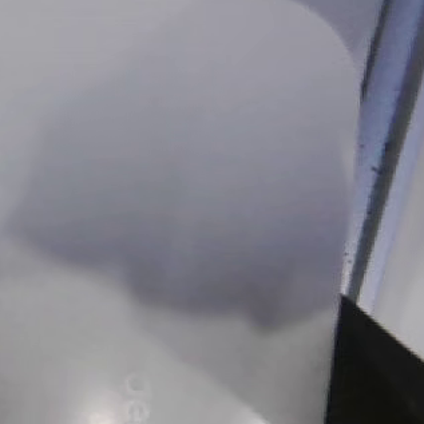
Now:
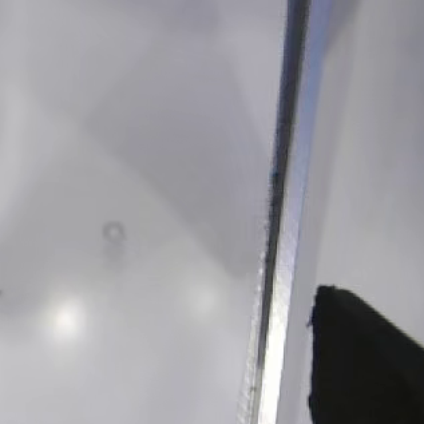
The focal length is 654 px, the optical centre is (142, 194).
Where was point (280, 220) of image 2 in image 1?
[390, 202]
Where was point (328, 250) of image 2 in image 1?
out of view
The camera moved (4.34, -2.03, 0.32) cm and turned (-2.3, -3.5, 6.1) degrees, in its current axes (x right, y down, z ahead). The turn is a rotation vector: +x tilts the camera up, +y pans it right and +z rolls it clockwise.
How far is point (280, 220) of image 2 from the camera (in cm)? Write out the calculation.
In image 1: (390, 202)
Lens distortion: small
Without the rotation = (390, 202) rotated by (2.3, 3.5, -6.1) degrees = (435, 146)
Disparity in x = 435 - 280 = 155 px
Pixels from centre = 435 - 142 = 293 px
Depth = (focal length × move right - pixels from centre × move ahead) / disparity = (654 × 4.34 - 293 × 0.32) / 155 = (2838.36 - 93.76) / 155 = 2744.6 / 155 = 17.7 cm
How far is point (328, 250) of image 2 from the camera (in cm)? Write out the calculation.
In image 1: out of view, so can't triangulate
Depth ≈ 18.5 cm
